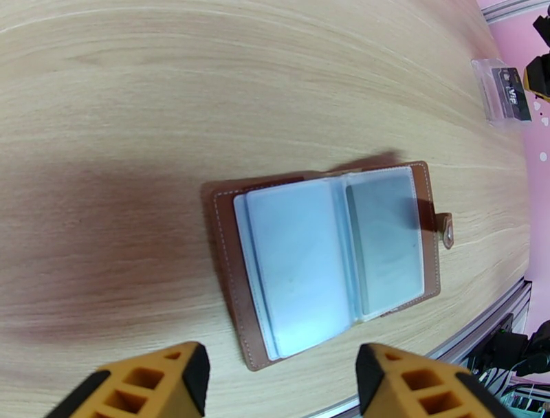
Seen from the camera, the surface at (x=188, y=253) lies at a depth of 141 millimetres.
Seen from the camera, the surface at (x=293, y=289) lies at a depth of 155 millimetres.
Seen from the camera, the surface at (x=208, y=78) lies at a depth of 147 millimetres.
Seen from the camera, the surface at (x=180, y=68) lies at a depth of 139 millimetres.
